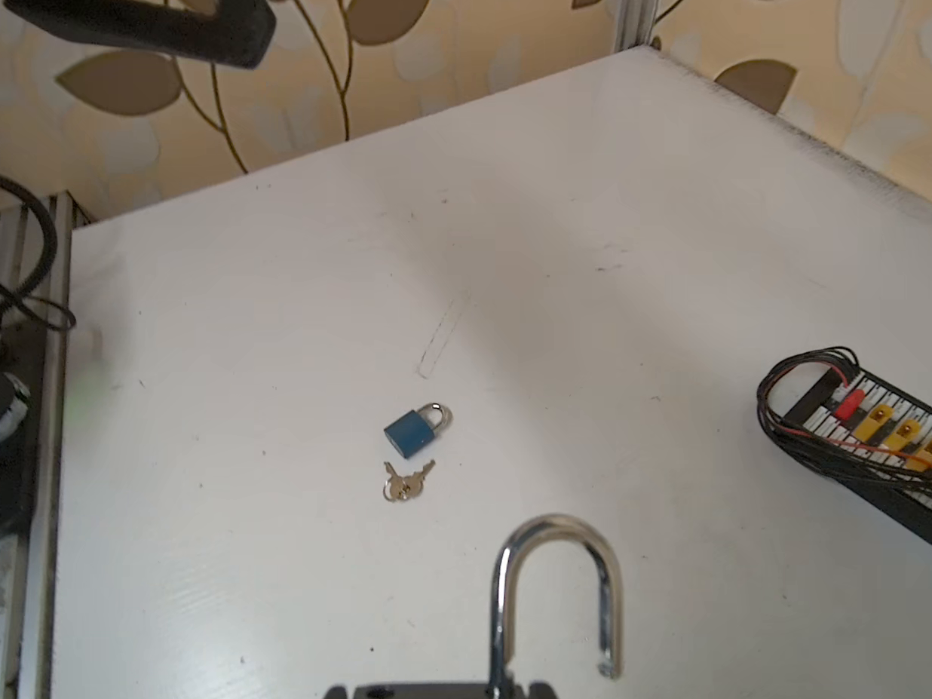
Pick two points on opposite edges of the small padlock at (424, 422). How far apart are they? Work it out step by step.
Real size ≈ 4.6 cm
Edges: (393, 445), (446, 407)
Size in pixels = √((446 - 393)² + (445 - 407)²) = 65 px
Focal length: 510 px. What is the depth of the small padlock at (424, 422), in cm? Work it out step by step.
Depth = focal length × real size / size in pixels = 510 × 4.6 / 65 = 36.1 cm
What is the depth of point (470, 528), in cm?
30.0
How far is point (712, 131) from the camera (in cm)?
51.6
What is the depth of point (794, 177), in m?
0.460
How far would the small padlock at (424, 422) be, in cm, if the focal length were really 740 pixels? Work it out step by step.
Depth = focal length × real size / size in pixels = 740 × 4.6 / 65 = 52.4 cm
